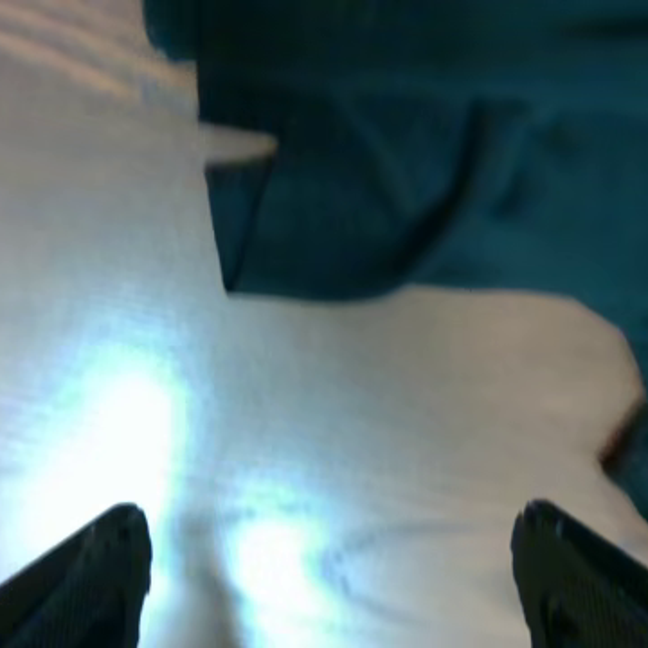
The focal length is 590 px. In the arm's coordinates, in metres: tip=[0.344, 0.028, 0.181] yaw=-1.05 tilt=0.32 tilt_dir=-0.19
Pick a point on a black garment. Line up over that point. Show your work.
Black garment: at (630, 153)
Going straight down, the gripper lands at: (246, 309)
Error right in the image: about 0.194 m
Error up in the image: about 0.077 m
Image right, in the arm's axes = (cos(yaw), sin(yaw)) = (cos(-1.05), sin(-1.05)) = (0.498, -0.867)
Image up, in the arm's axes = (-sin(yaw), cos(yaw)) = (0.867, 0.498)
Move = error right * image right + error up * image up = 0.194 * (0.498, -0.867) + 0.077 * (0.867, 0.498) = (0.163, -0.130) m
New position = tip + move = (0.344, 0.028) + (0.163, -0.130) = (0.507, -0.102) m
Distance to move = sqrt(0.163^2 + (-0.130)^2) = 0.208 m
Lined up before the move (within 0.02 m)? 0.208 >= 0.02, so no
